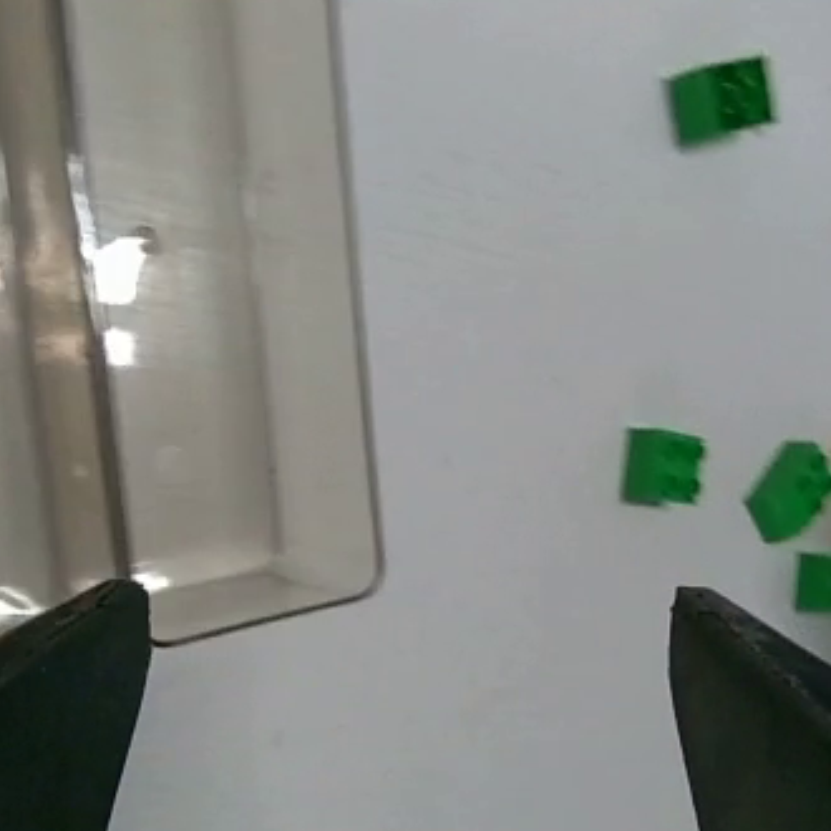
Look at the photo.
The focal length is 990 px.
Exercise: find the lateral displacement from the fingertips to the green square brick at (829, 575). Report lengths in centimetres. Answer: 21.6 centimetres to the right
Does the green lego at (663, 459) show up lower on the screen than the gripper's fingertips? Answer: no
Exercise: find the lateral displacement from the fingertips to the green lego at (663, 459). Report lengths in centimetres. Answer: 10.4 centimetres to the right
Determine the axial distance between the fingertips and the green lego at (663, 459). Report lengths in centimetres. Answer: ~21.1 centimetres
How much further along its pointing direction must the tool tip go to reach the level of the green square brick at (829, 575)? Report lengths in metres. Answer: ~0.226 metres
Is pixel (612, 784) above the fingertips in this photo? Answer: no
